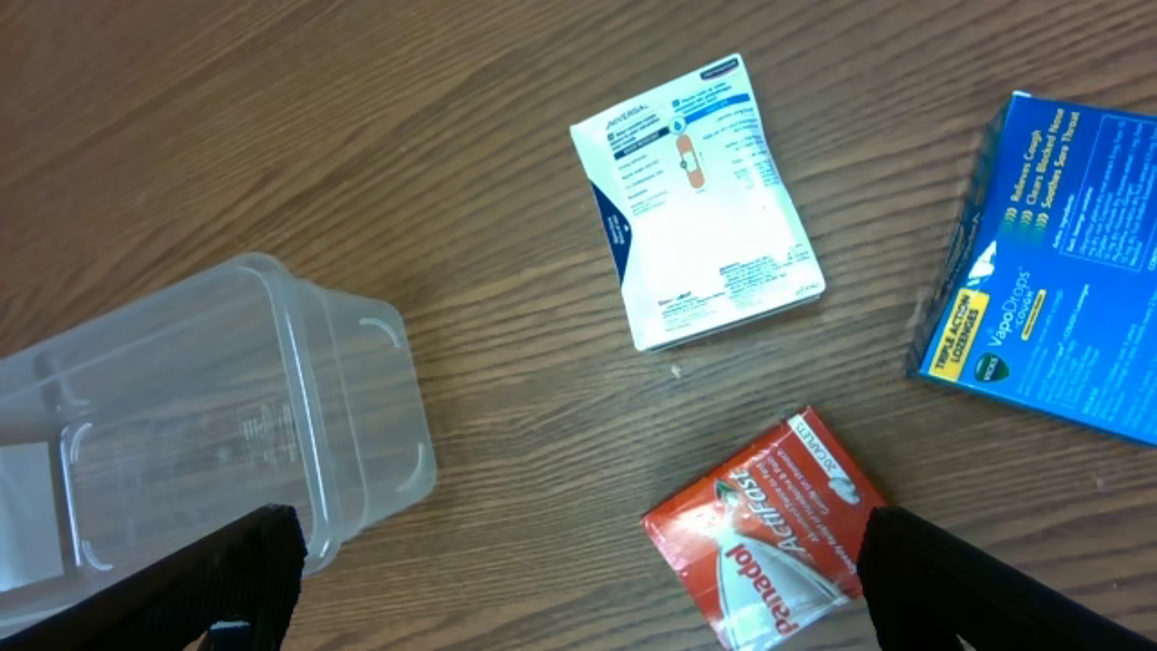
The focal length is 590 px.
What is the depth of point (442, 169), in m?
0.332
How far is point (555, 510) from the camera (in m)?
0.297
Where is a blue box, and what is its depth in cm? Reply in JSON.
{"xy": [1049, 272], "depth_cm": 20.9}
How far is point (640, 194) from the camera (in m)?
0.256
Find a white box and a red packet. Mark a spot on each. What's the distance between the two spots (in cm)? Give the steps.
White box: pixel (696, 201), depth ≈ 24.6 cm
Red packet: pixel (769, 532), depth ≈ 23.5 cm
Difference in the image plane ≈ 13.8 cm
Depth difference = 24.6 - 23.5 = 1.1 cm
Distance = sqrt(difference in the image plane^2 + depth difference^2) = sqrt(13.8^2 + 1.1^2) = 13.8 cm
